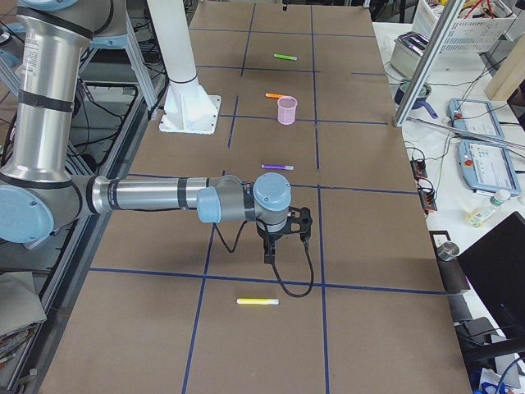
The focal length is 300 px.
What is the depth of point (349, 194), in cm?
122.2
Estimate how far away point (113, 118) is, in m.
2.536
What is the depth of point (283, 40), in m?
1.887
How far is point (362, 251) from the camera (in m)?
1.081
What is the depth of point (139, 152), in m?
1.346
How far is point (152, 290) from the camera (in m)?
0.999
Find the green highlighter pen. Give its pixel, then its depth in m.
(280, 56), 1.778 m
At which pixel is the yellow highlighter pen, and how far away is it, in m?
(264, 301), 0.970 m
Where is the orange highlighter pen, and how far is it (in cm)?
(267, 94), 157.3 cm
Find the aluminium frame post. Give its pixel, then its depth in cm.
(450, 13), 101.8 cm
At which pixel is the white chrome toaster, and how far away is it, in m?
(408, 49), 1.745 m
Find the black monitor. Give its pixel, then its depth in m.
(494, 263), 0.857 m
